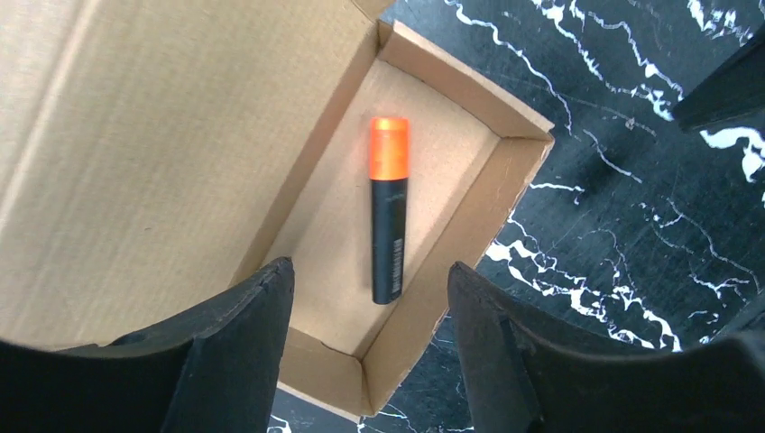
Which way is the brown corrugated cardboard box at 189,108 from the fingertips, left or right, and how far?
left by 6.1 centimetres
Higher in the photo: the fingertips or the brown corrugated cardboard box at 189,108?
the brown corrugated cardboard box at 189,108
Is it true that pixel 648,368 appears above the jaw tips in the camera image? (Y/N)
N
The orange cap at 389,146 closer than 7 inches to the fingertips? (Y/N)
Y
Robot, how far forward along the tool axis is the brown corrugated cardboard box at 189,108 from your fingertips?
about 3.3 centimetres
